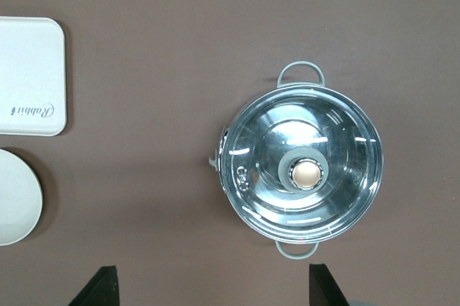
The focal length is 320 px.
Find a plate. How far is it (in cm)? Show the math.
Pixel: (3, 191)
Opposite edges: (4, 150), (4, 245)
Size in the image = 245 − 150 = 95 px
Actual size ≈ 19.2 cm
Distance from the camera = focal length × actual size ÷ size in the image = 320 × 19.2 ÷ 95 = 64.7 cm
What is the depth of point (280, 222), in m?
0.53
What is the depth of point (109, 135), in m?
0.63
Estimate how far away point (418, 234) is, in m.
0.62
